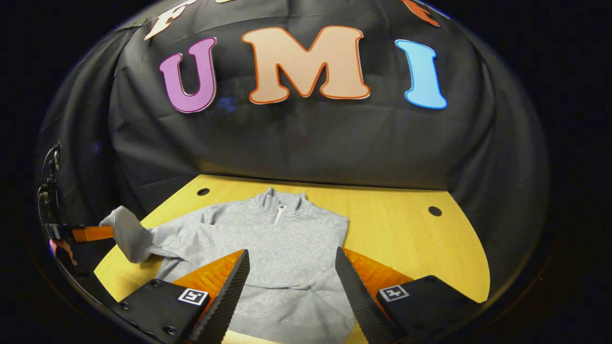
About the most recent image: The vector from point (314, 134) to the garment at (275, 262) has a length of 44 cm.
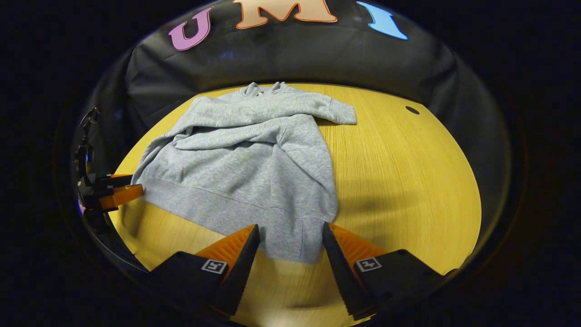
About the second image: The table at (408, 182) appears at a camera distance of 17 cm.
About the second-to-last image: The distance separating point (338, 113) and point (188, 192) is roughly 67 cm.
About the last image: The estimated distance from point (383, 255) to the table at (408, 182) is 16 cm.
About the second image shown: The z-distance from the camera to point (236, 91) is 42 cm.
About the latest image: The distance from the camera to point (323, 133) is 25 cm.
